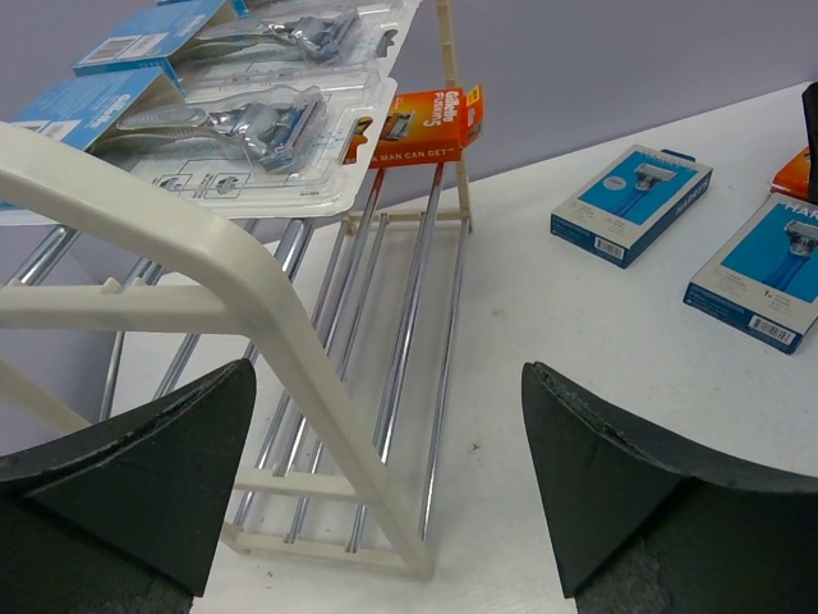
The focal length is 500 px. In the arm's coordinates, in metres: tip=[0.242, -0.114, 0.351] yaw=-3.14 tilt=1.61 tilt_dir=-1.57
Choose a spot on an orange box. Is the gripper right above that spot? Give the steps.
Orange box: pixel (430, 127)
Where the gripper would land: (474, 612)
Offset right in the picture ≈ 0.001 m
Offset up in the picture ≈ 0.361 m
Picture right, in the arm's axes = (cos(yaw), sin(yaw)) = (cos(-3.14), sin(-3.14)) = (-1.000, -0.002)
Picture up, in the arm's axes = (-sin(yaw), cos(yaw)) = (0.002, -1.000)
Move = offset right * picture right + offset up * picture up = 0.001 * (-1.000, -0.002) + 0.361 * (0.002, -1.000) = (0.000, -0.361) m
Goal = tip + move = (0.242, -0.114) + (0.000, -0.361) = (0.242, -0.475) m
Distance to move = sqrt(0.000^2 + (-0.361)^2) = 0.361 m
Lined up (within 0.02 m)? 0.361 >= 0.02, so no
